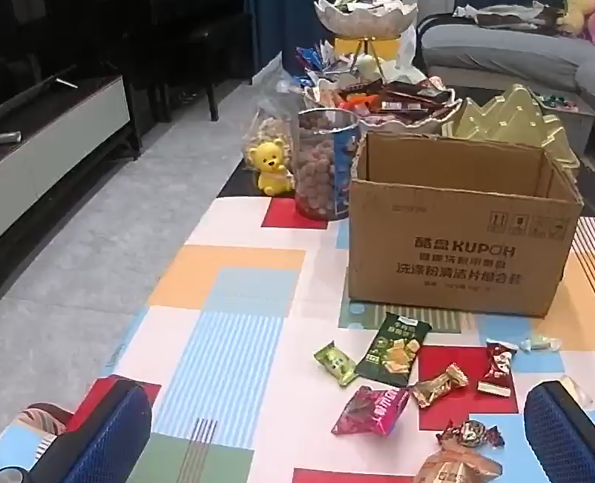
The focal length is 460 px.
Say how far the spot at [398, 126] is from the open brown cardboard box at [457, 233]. Best guess: 29.8 cm.
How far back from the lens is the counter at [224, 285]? Estimated at 55.2 cm.
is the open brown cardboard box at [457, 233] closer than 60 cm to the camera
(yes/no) Yes
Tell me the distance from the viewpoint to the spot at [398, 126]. Around 66.5 cm.
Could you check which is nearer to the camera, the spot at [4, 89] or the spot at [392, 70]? It's the spot at [392, 70].
